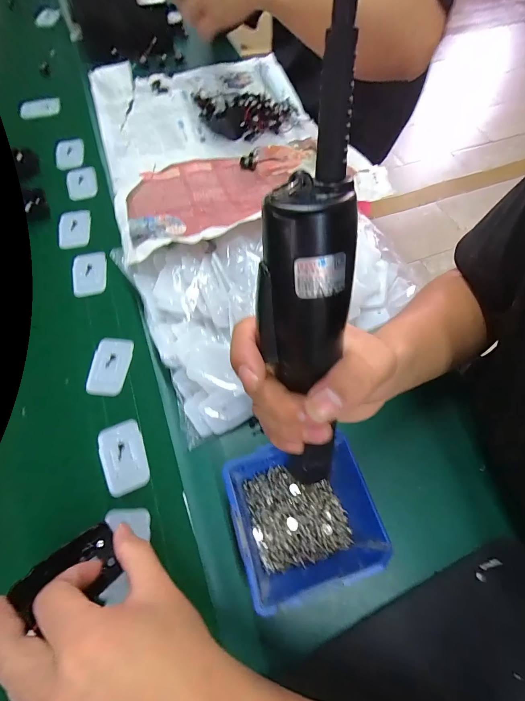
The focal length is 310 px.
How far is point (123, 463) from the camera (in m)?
0.335
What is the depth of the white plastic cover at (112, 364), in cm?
38.3
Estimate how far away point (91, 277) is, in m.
0.435
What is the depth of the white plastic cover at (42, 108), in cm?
61.2
